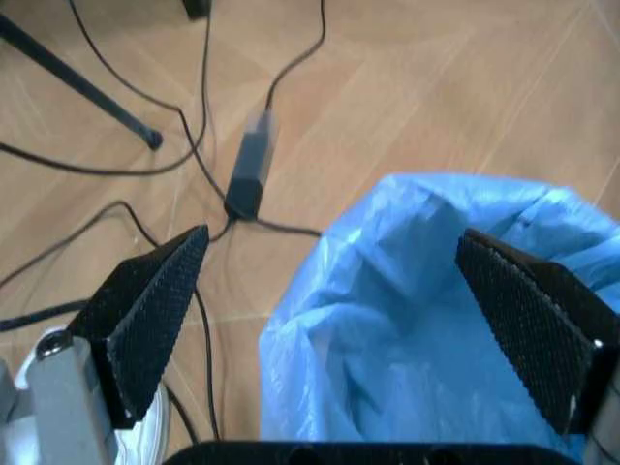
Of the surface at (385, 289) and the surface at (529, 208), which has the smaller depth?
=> surface at (529, 208)
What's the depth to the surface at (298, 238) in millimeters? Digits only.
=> 499
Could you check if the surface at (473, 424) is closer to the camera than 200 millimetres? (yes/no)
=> No
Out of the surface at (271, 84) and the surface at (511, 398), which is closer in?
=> surface at (511, 398)
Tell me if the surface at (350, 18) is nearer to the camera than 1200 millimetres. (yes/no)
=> Yes
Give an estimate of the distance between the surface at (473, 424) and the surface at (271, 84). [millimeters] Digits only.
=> 553
